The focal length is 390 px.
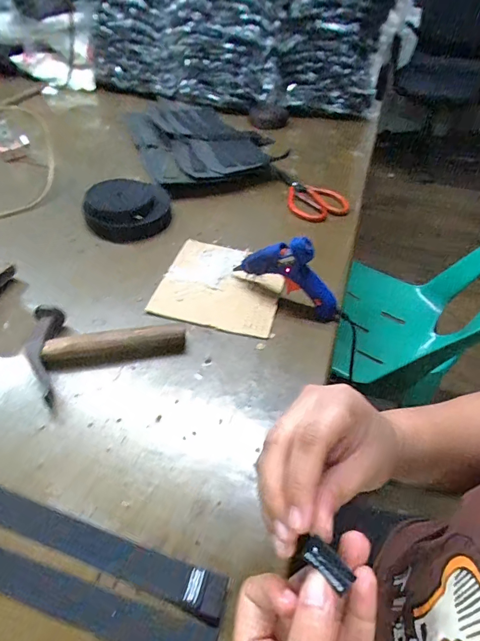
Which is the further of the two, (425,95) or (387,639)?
(425,95)

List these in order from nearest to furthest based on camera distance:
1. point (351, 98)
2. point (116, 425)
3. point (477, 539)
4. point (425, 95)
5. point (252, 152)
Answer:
point (477, 539) → point (116, 425) → point (252, 152) → point (351, 98) → point (425, 95)

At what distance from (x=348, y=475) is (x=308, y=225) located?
0.518 metres

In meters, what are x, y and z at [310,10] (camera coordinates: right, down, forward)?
(0.118, -0.517, 0.656)

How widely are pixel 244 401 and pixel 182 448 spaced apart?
0.264ft

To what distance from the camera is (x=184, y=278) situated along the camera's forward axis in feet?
1.714

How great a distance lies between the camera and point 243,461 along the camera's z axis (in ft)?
1.202

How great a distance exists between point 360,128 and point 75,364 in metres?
0.889

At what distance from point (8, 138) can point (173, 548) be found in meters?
0.738

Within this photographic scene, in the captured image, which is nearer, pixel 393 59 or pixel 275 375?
pixel 275 375

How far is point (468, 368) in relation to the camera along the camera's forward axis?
1.303 meters

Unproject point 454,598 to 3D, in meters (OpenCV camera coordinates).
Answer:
(0.114, 0.148, 0.209)

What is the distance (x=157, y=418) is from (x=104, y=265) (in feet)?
0.794

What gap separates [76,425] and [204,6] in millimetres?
763

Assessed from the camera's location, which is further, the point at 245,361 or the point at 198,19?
the point at 198,19

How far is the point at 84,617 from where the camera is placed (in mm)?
280

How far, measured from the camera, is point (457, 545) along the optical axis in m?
0.223

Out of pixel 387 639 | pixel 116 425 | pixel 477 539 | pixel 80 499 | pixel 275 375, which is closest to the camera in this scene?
pixel 477 539

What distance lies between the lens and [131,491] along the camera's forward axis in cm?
34.3

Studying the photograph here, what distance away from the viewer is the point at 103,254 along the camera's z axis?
1.787 ft

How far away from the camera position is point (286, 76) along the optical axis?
821 millimetres

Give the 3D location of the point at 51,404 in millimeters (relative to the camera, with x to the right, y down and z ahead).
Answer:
(-188, 84, 391)

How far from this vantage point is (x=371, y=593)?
186 mm
